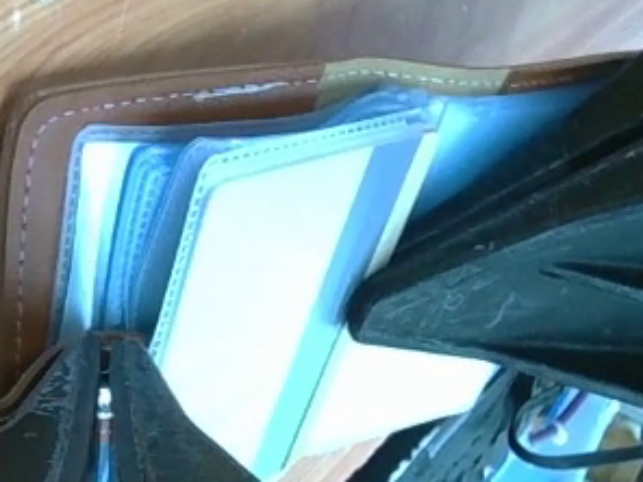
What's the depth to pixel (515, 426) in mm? 500 mm
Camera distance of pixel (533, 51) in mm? 301 mm
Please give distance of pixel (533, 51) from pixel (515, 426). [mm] 251 mm
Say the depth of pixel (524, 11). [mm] 279 mm
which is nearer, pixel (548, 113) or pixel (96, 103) pixel (96, 103)
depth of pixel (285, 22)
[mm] 171 mm
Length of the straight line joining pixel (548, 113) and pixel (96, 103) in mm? 100 mm
